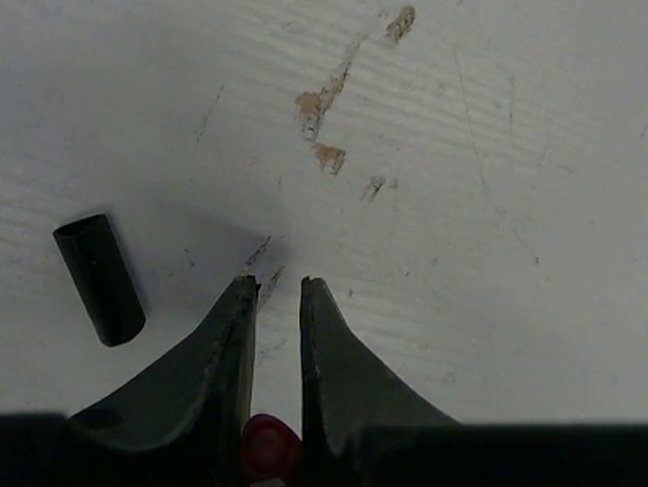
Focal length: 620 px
Input: The small pink-red pen cap at column 265, row 463 is fixed in place; which horizontal direction should the black pen cap at column 99, row 278 be shifted to reach it?
Output: right
Input: compared to the small pink-red pen cap at column 265, row 463, is the black pen cap at column 99, row 278 closer to or farther from the camera?
Output: farther
Input: To get the small pink-red pen cap at column 265, row 463 onto the black pen cap at column 99, row 278, is the required image direction down or up?
Output: up
